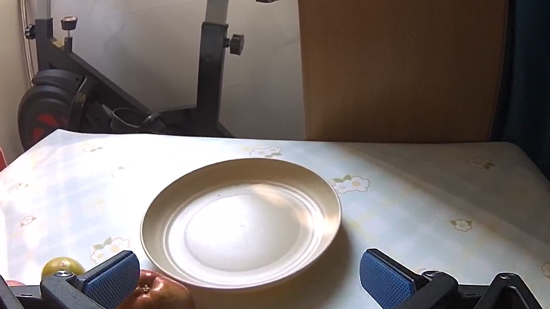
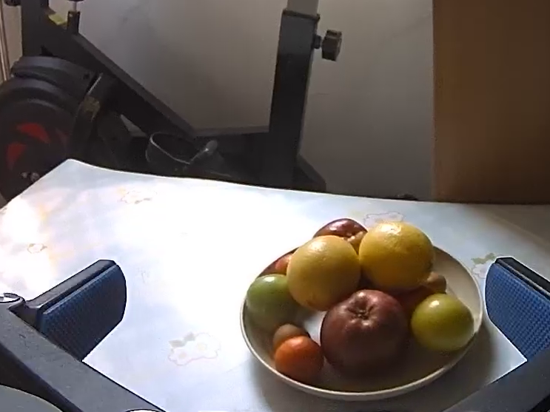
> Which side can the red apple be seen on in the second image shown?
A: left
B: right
B
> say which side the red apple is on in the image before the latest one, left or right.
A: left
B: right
A
